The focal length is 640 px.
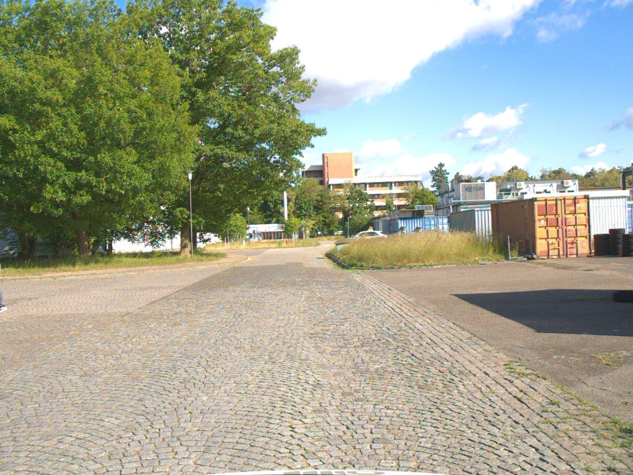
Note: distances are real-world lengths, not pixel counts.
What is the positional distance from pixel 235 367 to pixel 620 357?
175 inches

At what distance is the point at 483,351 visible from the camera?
8441 millimetres

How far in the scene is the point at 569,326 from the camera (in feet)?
31.5

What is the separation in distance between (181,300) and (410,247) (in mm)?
14648

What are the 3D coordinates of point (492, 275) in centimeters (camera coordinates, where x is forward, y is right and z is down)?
(2025, 553, 113)

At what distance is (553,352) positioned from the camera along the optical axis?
317 inches

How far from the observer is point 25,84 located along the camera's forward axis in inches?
1050

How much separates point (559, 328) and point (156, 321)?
698 centimetres

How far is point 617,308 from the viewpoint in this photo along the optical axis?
37.7 feet

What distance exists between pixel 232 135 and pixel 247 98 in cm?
272

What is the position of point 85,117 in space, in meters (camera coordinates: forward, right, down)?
(31.70, -11.57, -5.71)

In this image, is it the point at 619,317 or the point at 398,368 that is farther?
the point at 619,317

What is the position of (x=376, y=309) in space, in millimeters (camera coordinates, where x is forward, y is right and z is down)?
(13171, 1226, 1406)

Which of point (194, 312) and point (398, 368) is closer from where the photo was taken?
point (398, 368)

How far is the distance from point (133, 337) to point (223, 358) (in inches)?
103

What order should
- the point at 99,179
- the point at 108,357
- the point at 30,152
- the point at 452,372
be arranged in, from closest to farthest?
1. the point at 452,372
2. the point at 108,357
3. the point at 30,152
4. the point at 99,179

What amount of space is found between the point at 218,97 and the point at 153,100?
1077 cm

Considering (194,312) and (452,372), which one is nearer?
(452,372)

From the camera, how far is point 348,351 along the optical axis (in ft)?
28.0

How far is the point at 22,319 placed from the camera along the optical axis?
42.3 feet

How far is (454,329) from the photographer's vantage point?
10.3 m

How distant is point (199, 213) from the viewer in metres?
44.9

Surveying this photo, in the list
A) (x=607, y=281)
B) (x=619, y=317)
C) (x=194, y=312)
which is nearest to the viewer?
(x=619, y=317)
